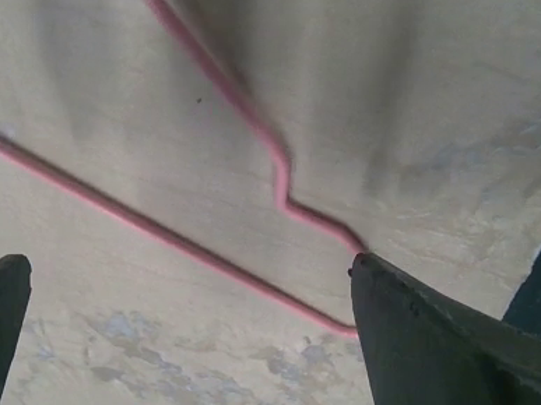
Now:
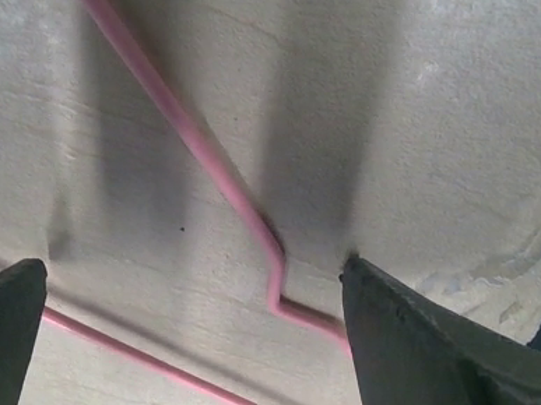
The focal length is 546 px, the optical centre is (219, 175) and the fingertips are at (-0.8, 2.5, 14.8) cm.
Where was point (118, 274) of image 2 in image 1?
[145, 150]
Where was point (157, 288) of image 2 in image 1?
[181, 165]
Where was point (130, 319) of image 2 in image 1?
[161, 197]
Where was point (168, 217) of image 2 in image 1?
[187, 87]
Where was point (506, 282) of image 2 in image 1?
[528, 153]
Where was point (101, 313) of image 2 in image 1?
[135, 191]
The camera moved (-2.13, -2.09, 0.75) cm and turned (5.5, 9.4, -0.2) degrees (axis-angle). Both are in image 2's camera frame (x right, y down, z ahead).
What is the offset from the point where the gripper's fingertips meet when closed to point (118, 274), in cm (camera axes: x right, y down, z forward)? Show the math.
Match in image 1: (145, 150)
Lens distortion: small
With the camera's turn undone = (145, 150) rotated by (-5.5, -9.4, 0.2) degrees = (51, 202)
Parallax in y = 202 − 274 = -72 px
Pixels from centre = 202 − 175 = 27 px
Depth = (focal length × move down − pixels from centre × move ahead) / parallax = (546 × (-2.09) − 27 × 0.75) / (-72) = (-1141.14 − 20.25) / (-72) = -1161.39 / (-72) = 16.1 cm
Right of the camera = (x − centre x) × depth / focal length = (118 − 219) × 16.1 / 546 = -3.0 cm
Down from the camera = (y − centre y) × depth / focal length = (274 − 175) × 16.1 / 546 = 2.9 cm
From the fingertips = (right, down, depth) − fingertips = (-3.0, 2.9, 16.1) − (-0.8, 2.5, 14.8) = (-2.2, 0.4, 1.3) cm
Between the fingers? maybe
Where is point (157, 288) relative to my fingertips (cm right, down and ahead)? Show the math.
Match in image 1: (181, 165)
Lens distortion: small
With the camera's turn undone = (181, 165) rotated by (-5.5, -9.4, 0.2) degrees = (89, 218)
Parallax in y = 218 − 288 = -70 px
Pixels from centre = 218 − 175 = 43 px
Depth = (focal length × move down − pixels from centre × move ahead) / parallax = (546 × (-2.09) − 43 × 0.75) / (-70) = (-1141.14 − 32.25) / (-70) = -1173.39 / (-70) = 16.8 cm
Right of the camera = (x − centre x) × depth / focal length = (157 − 219) × 16.8 / 546 = -1.9 cm
Down from the camera = (y − centre y) × depth / focal length = (288 − 175) × 16.8 / 546 = 3.5 cm
From the fingertips = (right, down, depth) − fingertips = (-1.9, 3.5, 16.8) − (-0.8, 2.5, 14.8) = (-1.1, 1.0, 2.0) cm
Between the fingers? no
